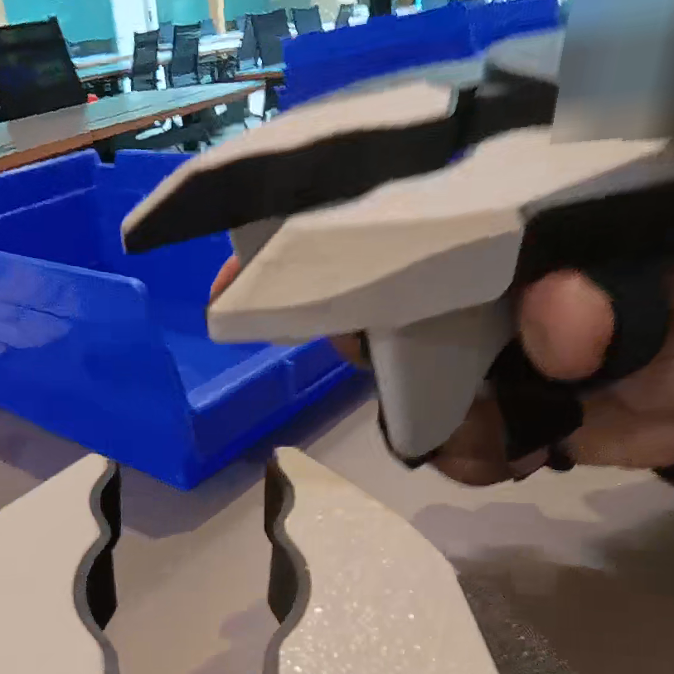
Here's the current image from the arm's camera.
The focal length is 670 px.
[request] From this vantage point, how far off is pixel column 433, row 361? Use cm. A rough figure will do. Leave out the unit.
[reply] 15
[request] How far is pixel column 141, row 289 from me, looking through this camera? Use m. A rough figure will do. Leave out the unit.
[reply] 0.24
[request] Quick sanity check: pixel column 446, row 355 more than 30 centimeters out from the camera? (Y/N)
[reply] N.
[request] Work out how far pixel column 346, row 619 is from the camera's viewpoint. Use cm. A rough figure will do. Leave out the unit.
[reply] 8
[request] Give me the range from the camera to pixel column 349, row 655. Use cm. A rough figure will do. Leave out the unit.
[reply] 8
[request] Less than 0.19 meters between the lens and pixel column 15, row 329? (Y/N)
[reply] N.
